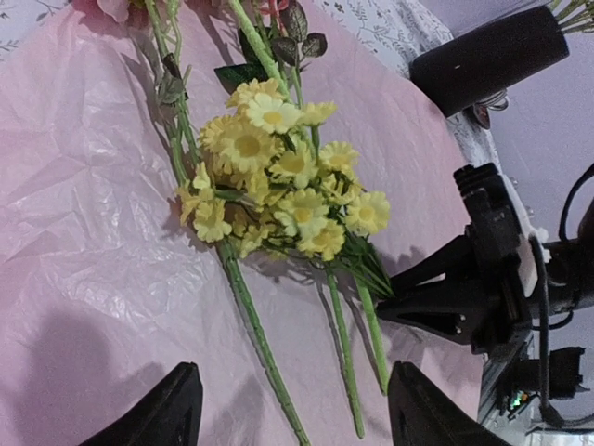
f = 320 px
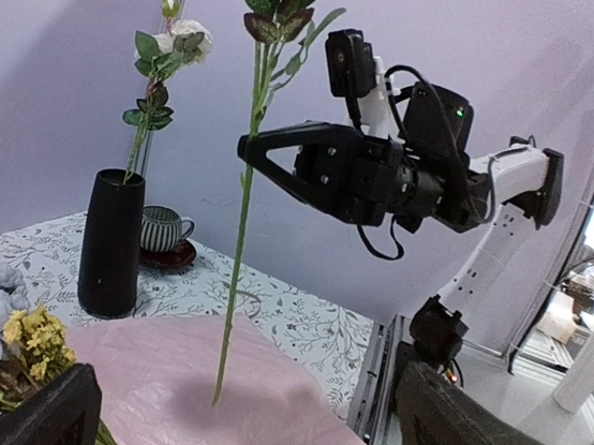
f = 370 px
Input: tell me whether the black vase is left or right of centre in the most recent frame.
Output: left
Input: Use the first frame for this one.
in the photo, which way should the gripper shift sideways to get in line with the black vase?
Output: right
